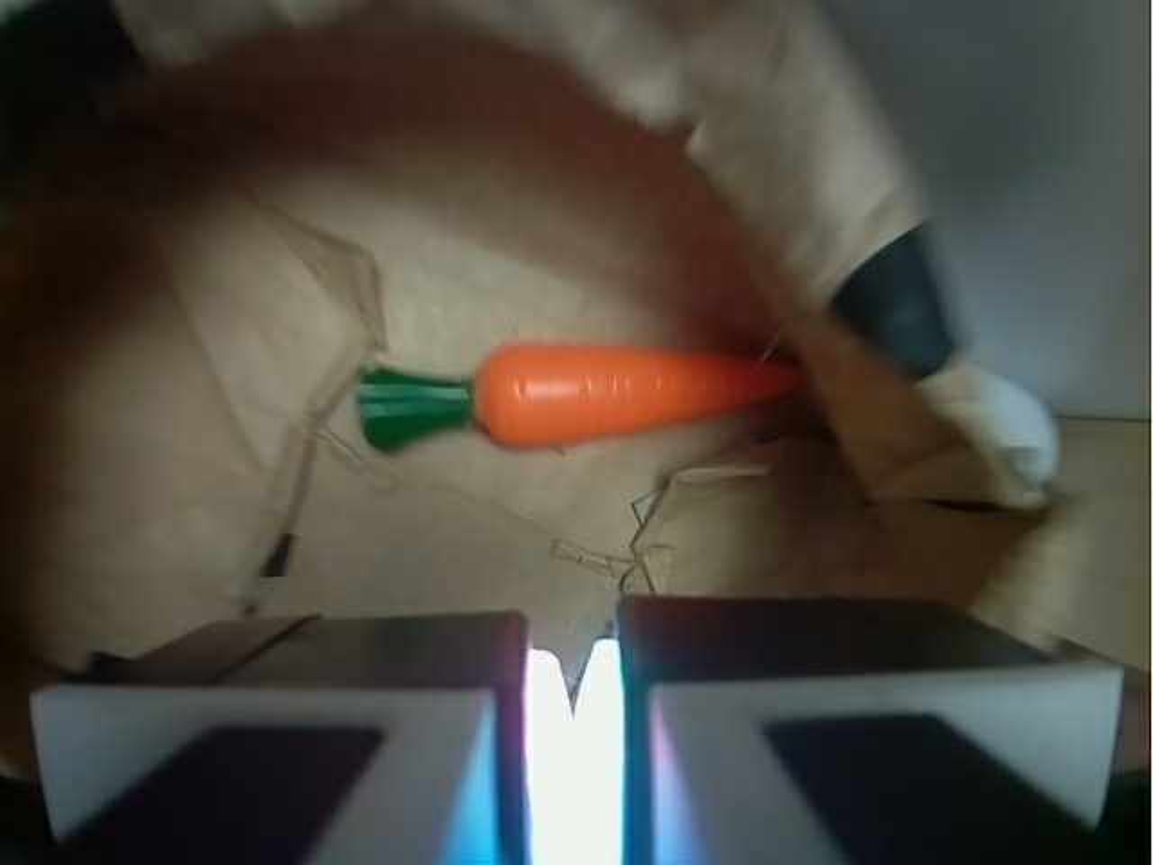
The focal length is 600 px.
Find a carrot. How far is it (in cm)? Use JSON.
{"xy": [534, 395], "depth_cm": 16.3}
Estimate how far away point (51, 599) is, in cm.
15.8
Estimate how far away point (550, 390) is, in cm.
16.4
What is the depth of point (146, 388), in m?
0.16
